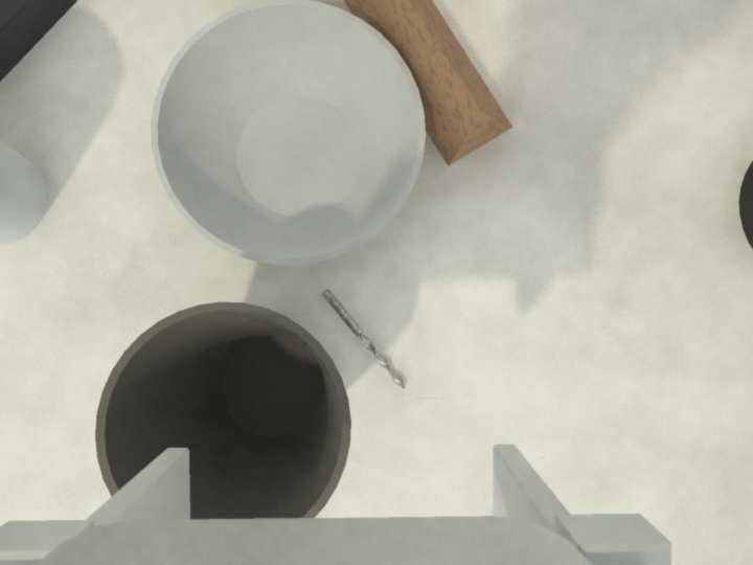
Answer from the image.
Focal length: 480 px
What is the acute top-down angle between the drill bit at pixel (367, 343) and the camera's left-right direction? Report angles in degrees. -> 50
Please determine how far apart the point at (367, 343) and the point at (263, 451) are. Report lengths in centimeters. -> 7.3
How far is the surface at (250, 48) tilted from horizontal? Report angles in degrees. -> 59
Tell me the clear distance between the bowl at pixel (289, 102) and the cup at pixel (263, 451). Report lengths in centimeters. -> 2.5
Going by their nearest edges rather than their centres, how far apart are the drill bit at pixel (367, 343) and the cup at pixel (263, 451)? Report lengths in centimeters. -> 2.0
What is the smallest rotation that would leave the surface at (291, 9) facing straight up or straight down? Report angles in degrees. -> 70
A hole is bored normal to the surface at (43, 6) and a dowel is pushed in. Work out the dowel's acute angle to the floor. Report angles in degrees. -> 0
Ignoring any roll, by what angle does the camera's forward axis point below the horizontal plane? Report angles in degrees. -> 86
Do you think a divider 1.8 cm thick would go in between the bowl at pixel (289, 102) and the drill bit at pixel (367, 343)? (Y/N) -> Y.
